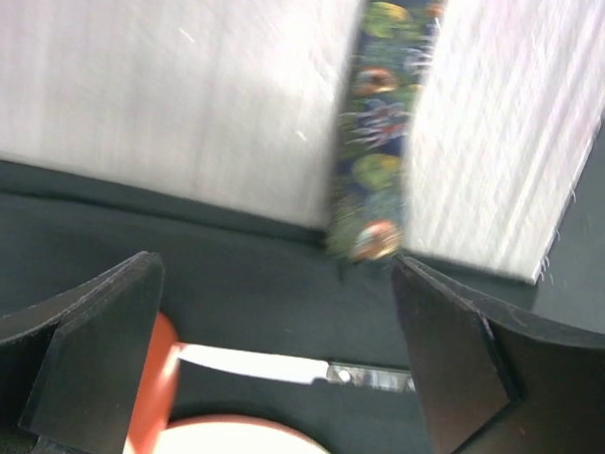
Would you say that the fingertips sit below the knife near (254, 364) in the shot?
No
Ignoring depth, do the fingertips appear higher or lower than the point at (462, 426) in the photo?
Higher
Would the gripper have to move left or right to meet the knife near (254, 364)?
Left
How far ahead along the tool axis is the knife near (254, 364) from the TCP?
0.9 centimeters
